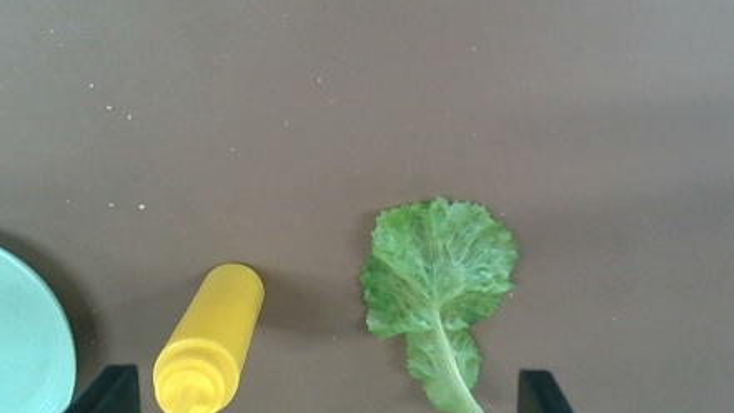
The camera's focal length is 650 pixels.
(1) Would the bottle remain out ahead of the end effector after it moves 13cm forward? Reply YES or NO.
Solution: YES
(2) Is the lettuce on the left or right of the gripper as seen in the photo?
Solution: The lettuce is positioned to the gripper's right.
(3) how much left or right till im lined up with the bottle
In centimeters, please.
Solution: Centering the tool tip on the bottle calls for a sideways translation of 8.3cm to the left.
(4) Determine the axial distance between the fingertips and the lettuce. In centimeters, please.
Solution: Projected onto the approach axis, the distance from the fingertips to the lettuce comes to 30.8cm.
